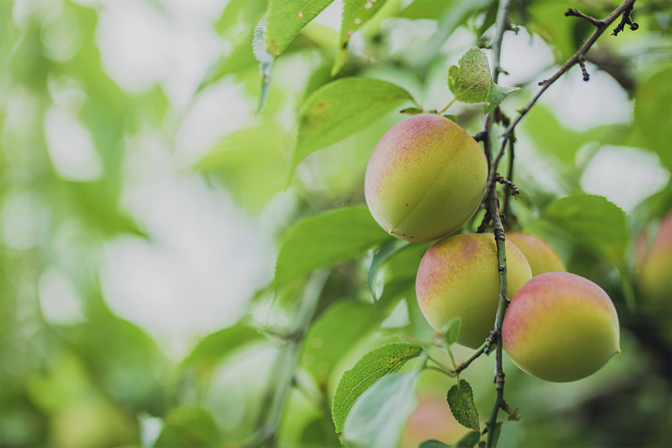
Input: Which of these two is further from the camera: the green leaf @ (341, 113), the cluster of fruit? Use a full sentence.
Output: Measured from the camera, the farther of the green leaf @ (341, 113) and the cluster of fruit is the green leaf.
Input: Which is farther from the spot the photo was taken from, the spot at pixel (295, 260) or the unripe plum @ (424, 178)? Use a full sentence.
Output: Between the spot at pixel (295, 260) and the unripe plum @ (424, 178), the object deeper in the scene is the spot at pixel (295, 260).
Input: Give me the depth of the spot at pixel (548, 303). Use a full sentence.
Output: The spot at pixel (548, 303) appears at a camera distance of 21.2 cm.
